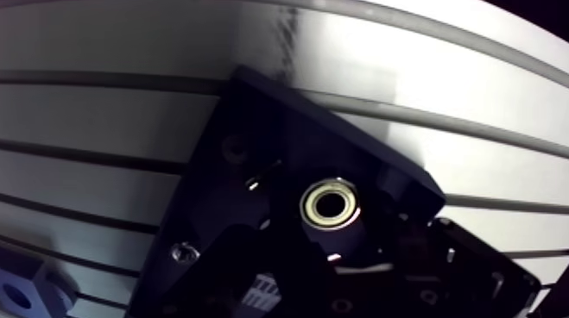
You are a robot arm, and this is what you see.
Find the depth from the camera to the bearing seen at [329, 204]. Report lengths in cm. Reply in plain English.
It's about 17.8 cm away.
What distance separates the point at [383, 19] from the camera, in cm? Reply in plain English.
Looks like 15.1 cm.
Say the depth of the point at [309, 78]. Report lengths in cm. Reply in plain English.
About 16.0 cm from the camera.
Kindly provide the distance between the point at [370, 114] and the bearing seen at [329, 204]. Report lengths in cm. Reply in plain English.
roughly 5.4 cm
